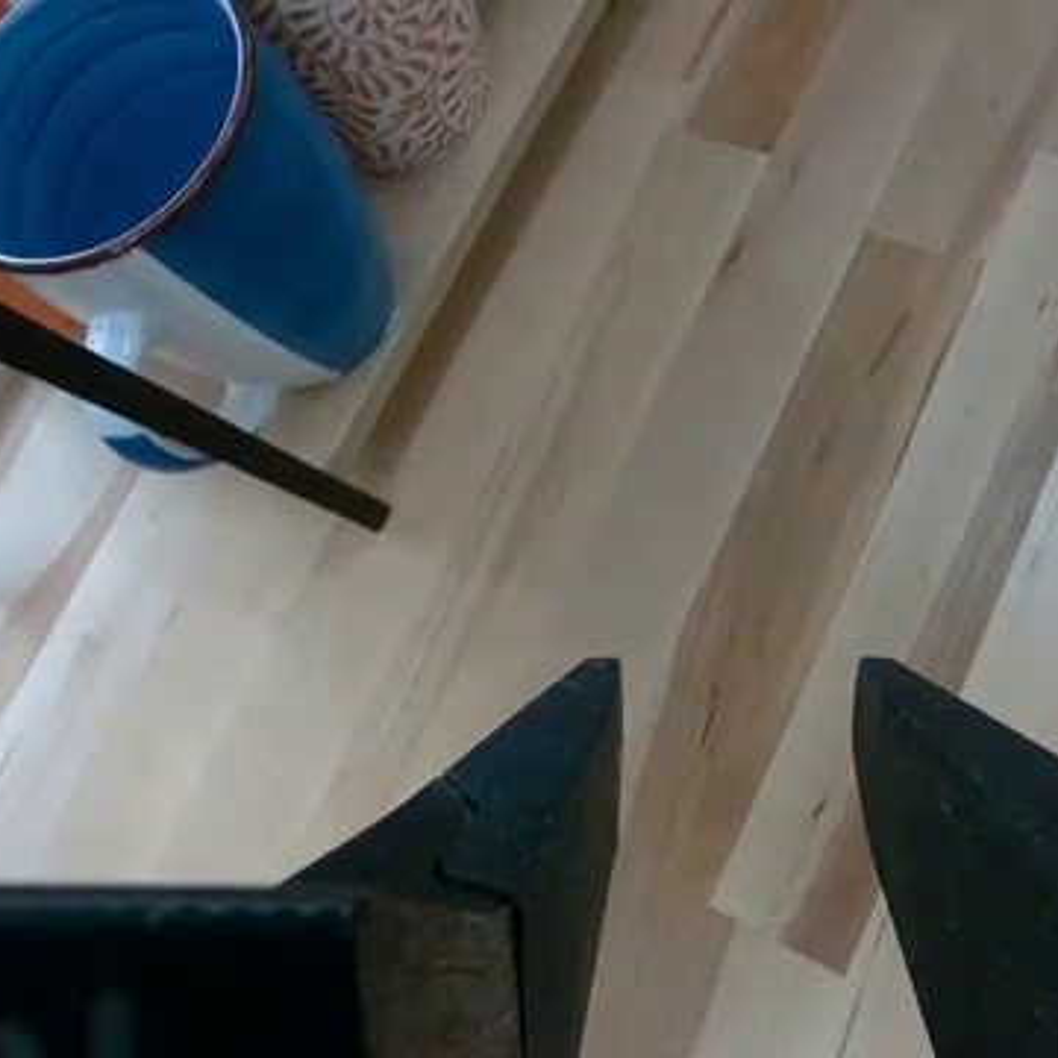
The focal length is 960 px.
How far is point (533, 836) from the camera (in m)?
0.066
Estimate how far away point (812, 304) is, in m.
0.335
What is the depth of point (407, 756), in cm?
32.0
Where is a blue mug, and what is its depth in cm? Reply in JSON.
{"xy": [139, 166], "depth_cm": 26.1}
